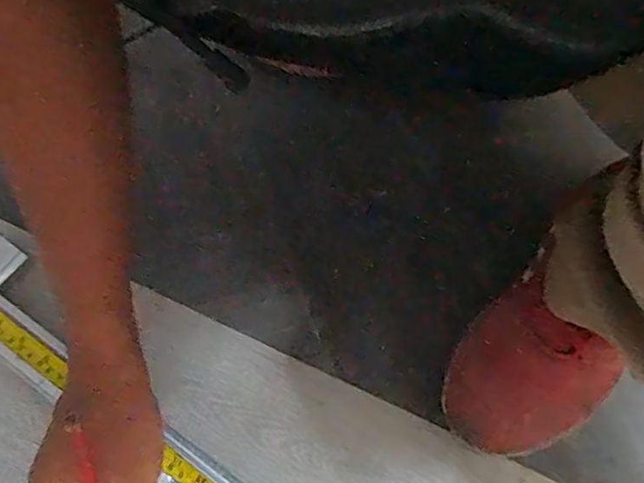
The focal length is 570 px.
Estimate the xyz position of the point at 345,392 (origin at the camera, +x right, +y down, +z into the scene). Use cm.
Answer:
(1.8, 12.4, 46.2)

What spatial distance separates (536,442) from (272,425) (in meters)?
0.197

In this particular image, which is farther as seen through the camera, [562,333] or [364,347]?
[364,347]

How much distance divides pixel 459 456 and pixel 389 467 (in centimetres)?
5.4

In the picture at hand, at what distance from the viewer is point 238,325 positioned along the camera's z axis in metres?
0.484

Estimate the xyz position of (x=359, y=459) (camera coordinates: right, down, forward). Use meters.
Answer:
(0.028, 0.169, 0.438)

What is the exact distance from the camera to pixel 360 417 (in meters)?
0.452

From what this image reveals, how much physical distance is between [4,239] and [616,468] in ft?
1.766

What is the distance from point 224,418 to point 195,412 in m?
0.025

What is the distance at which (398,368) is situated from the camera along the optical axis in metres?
0.474

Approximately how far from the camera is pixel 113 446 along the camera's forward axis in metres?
0.318

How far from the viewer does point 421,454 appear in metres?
0.440

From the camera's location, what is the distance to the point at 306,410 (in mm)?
454

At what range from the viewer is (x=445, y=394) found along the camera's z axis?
451 mm

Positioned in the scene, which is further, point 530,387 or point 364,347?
point 364,347

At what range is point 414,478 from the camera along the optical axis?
434 millimetres

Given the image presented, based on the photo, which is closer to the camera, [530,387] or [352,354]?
[530,387]

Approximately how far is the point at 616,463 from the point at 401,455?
16.3cm

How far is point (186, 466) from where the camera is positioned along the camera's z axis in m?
0.392

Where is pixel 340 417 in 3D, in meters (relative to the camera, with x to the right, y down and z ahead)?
(0.014, 0.141, 0.452)

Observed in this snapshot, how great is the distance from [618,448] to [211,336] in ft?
1.084
